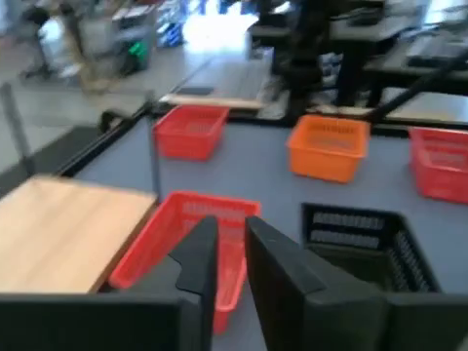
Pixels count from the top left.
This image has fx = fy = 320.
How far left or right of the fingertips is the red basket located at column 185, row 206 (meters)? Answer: Something like 0.029m left.
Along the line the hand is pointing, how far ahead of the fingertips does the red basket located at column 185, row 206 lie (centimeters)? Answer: Roughly 25.5cm ahead of the tips.
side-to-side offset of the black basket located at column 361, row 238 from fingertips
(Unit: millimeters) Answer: Roughly 177mm right for the black basket located at column 361, row 238.
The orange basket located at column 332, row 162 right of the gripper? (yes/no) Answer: Yes.
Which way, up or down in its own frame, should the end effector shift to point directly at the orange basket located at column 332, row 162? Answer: In the gripper frame, pointing straight at the orange basket located at column 332, row 162 requires the gripper to move down.
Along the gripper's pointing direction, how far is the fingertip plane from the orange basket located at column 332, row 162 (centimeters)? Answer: Looks like 36.4cm.
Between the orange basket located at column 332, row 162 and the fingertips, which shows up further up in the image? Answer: In the image, the orange basket located at column 332, row 162 appears further up.
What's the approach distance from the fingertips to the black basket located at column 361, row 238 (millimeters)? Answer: Close to 226mm.
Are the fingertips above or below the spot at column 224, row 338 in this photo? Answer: In the photo, the fingertips are above the spot at column 224, row 338.
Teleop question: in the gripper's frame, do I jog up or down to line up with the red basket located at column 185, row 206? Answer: To aim directly at the red basket located at column 185, row 206, the end effector must shift, in its own frame, down.
